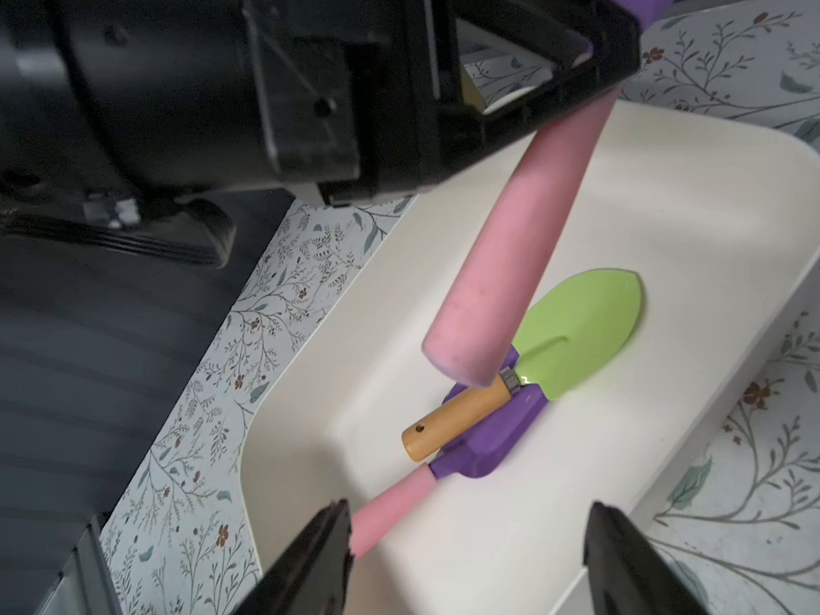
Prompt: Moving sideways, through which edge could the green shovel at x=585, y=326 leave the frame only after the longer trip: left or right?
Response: left

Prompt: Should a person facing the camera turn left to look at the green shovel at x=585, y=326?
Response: yes

